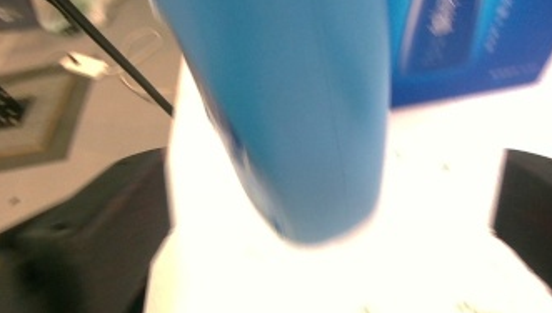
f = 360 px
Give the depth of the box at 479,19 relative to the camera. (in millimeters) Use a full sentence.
Measured from the camera, the box at 479,19 is 282 millimetres away.
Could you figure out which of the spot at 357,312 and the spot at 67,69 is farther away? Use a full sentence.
Comparing the spot at 67,69 and the spot at 357,312, the more distant object is the spot at 67,69.
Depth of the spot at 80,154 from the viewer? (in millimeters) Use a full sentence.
The spot at 80,154 appears at a camera distance of 1404 millimetres.
